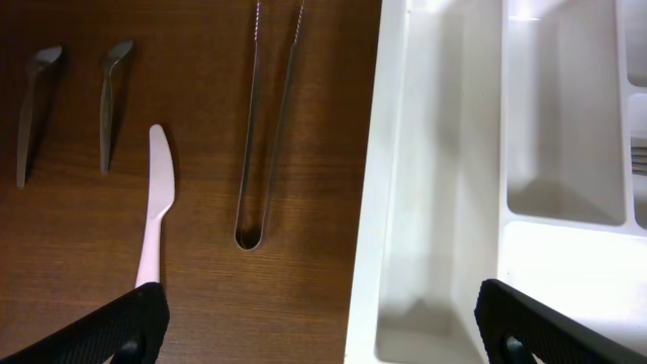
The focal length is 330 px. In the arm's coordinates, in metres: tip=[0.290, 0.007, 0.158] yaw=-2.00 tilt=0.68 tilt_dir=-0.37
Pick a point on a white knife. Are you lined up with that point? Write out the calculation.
White knife: at (157, 202)
Going straight down, the gripper lands at: (332, 274)
Error right in the picture ≈ -0.146 m
Error up in the picture ≈ 0.055 m
Picture right, in the arm's axes = (cos(yaw), sin(yaw)) = (cos(-2.00), sin(-2.00)) = (-0.416, -0.909)
Picture up, in the arm's axes = (-sin(yaw), cos(yaw)) = (0.909, -0.416)
Move = error right · picture right + error up · picture up = -0.146 · (-0.416, -0.909) + 0.055 · (0.909, -0.416) = (0.111, 0.110) m
New position = tip + move = (0.290, 0.007) + (0.111, 0.110) = (0.401, 0.117) m
Distance to move = √(0.111² + 0.110²) = 0.156 m
Lined up (within 0.02 m)? 0.156 ≥ 0.02, so no
